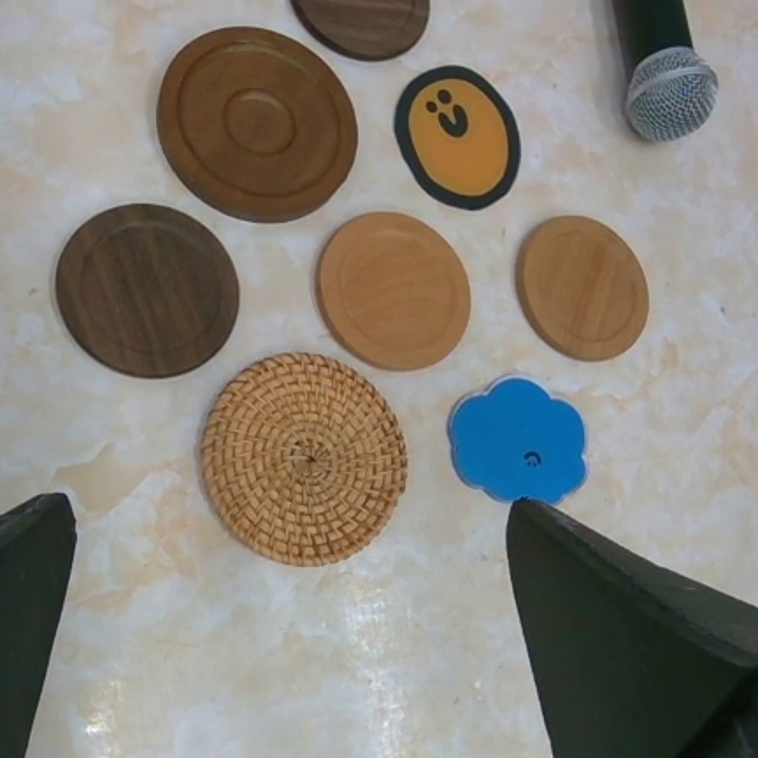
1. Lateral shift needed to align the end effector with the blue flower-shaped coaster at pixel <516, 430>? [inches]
5.1 right
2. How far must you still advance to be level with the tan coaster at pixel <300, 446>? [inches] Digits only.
6.1
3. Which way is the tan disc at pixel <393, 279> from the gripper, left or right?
right
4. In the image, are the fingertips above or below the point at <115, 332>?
below
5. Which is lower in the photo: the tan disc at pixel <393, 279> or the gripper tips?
the gripper tips
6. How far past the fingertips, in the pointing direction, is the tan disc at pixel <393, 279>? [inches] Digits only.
9.7
